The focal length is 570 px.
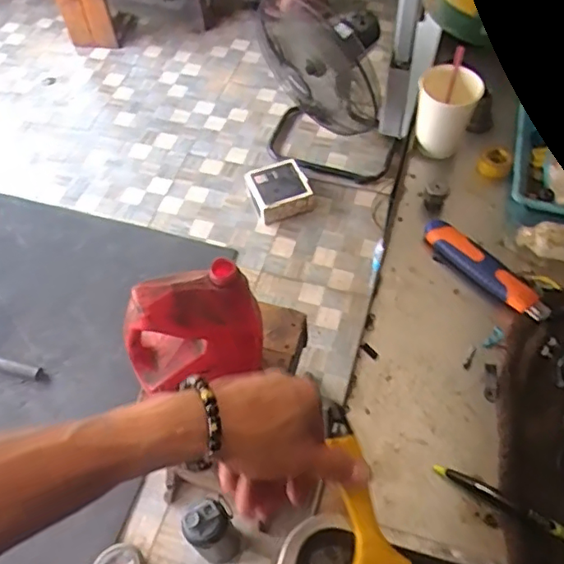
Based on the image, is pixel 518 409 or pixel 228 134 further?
pixel 228 134

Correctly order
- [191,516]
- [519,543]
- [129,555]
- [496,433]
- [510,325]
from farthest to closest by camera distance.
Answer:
1. [129,555]
2. [191,516]
3. [510,325]
4. [496,433]
5. [519,543]

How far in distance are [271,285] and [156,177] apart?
0.619m

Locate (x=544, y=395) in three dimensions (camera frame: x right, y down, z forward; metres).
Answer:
(0.248, 0.107, 0.541)

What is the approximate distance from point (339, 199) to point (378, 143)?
25.1cm

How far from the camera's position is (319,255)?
178.9 cm

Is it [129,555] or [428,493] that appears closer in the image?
[428,493]

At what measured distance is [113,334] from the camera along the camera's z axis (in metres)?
1.627

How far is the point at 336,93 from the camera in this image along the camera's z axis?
1.950 meters

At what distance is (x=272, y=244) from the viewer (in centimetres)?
181.8

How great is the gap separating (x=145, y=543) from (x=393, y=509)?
1.030m

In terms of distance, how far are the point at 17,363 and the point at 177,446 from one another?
143.1 centimetres

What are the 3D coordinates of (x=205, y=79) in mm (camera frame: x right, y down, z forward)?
(-317, -844, 2383)

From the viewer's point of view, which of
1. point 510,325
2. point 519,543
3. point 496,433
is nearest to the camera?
point 519,543

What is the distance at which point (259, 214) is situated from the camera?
6.084 feet

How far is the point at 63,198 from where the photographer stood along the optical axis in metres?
2.068

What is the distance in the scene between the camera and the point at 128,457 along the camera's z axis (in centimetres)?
33.7

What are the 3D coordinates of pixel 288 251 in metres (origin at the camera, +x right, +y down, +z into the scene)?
(0.022, -0.097, 1.809)

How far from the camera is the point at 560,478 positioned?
0.500 m

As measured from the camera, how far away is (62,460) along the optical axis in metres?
0.329

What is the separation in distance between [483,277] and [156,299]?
45.0 centimetres

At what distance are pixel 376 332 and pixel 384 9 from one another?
233.9 cm

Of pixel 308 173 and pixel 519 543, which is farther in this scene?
pixel 308 173
